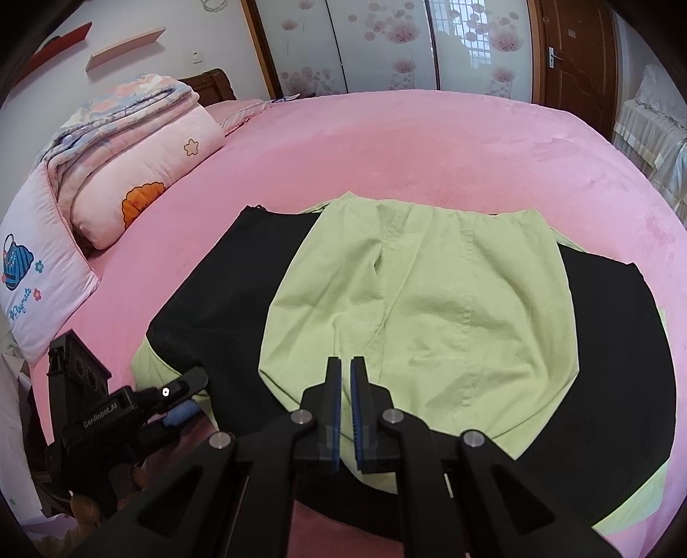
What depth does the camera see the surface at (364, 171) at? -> 0.403 m
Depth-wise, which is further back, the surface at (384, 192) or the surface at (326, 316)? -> the surface at (384, 192)
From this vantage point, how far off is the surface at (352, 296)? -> 0.220 m
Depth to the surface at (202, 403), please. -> 0.177 m
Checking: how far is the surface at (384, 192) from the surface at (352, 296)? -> 0.200 m
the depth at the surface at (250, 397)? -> 0.177 m
